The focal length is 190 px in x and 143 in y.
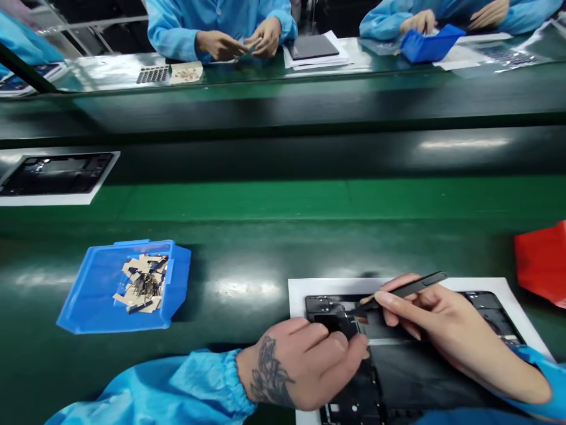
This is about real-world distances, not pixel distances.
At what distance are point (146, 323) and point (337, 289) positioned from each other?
0.250 m

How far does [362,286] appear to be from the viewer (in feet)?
0.882

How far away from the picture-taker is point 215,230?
0.327m

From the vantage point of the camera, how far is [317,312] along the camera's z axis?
0.251 m

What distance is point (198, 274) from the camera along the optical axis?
0.284 meters

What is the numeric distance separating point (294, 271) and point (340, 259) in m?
0.075

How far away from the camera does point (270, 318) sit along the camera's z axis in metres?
0.250

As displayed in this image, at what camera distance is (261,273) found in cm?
28.4

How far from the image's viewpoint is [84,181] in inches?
15.90

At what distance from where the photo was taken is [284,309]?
25.7 cm

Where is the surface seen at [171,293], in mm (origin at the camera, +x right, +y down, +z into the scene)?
(-138, 134, 222)

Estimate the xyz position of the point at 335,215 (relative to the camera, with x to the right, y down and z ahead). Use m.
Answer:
(0.090, 0.009, 0.337)

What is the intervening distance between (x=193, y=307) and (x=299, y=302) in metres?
0.153

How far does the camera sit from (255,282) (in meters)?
0.277

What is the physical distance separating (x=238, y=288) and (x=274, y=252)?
3.43 inches

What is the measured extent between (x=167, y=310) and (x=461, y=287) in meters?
0.378

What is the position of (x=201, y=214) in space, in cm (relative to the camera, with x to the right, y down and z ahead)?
(-15.5, 0.6, 34.7)
